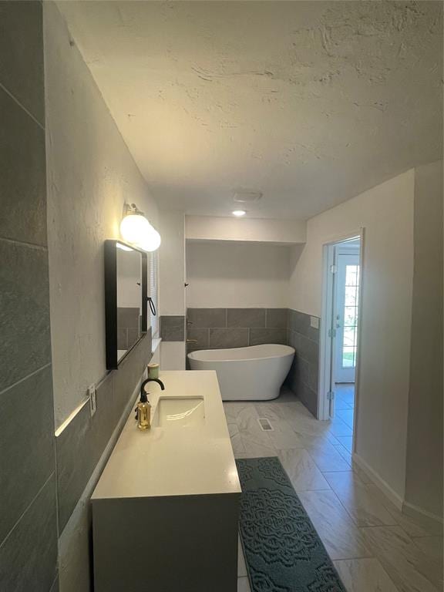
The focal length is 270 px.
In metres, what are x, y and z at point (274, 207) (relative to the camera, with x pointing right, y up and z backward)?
(0.54, 0.92, -2.76)

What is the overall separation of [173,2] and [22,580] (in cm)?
141

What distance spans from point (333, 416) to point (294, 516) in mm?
1600

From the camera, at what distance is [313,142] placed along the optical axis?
4.66 feet

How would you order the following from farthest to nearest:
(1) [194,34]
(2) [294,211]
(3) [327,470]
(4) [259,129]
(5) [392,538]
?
(2) [294,211]
(3) [327,470]
(5) [392,538]
(4) [259,129]
(1) [194,34]

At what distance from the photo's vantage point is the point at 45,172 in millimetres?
652

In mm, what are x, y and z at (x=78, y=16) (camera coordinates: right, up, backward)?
(-404, 784, -745)

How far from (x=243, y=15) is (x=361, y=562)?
8.18 ft

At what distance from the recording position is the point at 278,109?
115 centimetres

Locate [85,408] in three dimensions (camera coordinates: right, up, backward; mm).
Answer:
(-469, -387, -911)

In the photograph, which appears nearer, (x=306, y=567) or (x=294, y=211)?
(x=306, y=567)

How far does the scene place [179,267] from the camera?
2955 millimetres

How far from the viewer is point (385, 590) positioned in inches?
53.4

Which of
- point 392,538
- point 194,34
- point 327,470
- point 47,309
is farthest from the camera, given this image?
point 327,470

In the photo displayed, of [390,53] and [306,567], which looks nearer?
[390,53]

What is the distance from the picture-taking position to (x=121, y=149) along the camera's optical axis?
4.50 ft

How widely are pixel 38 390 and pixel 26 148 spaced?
0.54 meters

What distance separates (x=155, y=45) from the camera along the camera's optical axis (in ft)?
2.74

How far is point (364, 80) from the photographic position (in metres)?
0.97

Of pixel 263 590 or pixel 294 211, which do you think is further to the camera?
pixel 294 211

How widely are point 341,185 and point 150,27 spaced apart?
5.74 ft

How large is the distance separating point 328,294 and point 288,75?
2346 millimetres

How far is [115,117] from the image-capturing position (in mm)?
1220
